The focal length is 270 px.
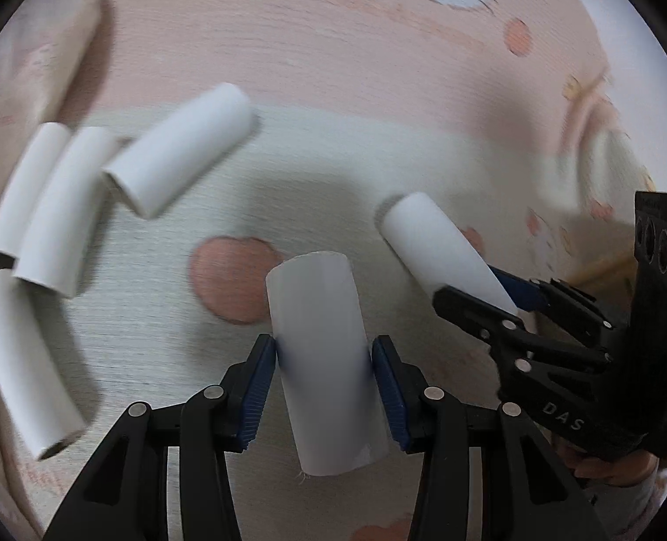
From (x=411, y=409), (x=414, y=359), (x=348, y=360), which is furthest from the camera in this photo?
(x=414, y=359)

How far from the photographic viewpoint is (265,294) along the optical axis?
15.7 cm

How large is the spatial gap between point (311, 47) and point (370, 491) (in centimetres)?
36.9

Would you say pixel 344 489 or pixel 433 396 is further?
pixel 344 489

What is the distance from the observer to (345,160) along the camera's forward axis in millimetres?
213

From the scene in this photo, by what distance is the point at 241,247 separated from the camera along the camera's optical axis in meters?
0.160

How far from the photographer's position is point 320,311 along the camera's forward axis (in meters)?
0.105

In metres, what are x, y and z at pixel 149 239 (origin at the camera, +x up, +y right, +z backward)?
(0.020, -0.113, -0.138)

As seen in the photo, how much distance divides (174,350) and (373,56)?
1.038ft

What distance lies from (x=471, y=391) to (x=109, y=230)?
293mm

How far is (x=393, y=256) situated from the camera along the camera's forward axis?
19.9 centimetres

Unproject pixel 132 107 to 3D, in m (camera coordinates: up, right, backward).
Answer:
(0.139, -0.169, -0.148)

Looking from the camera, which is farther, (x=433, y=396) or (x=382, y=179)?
(x=382, y=179)

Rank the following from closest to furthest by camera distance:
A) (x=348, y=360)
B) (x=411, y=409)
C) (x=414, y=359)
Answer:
(x=411, y=409) < (x=348, y=360) < (x=414, y=359)

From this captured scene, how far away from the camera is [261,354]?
3.88 inches

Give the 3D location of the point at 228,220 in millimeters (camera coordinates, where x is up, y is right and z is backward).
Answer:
(32, -67, -162)

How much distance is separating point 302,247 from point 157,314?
0.101 metres

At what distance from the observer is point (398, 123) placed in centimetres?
26.1

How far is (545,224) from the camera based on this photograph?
0.339 meters

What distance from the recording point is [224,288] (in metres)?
0.149

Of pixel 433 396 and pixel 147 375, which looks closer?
pixel 433 396

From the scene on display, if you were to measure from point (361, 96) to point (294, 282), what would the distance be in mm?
232

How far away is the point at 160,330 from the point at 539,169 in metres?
0.593
